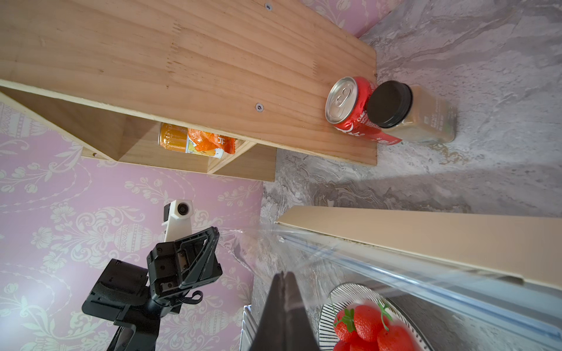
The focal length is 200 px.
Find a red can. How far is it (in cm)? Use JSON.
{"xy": [352, 90], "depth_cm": 23.4}
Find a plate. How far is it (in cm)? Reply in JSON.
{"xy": [350, 290], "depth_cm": 30.0}
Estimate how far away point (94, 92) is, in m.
0.16
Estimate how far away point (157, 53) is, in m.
0.19
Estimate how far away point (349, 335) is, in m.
0.28
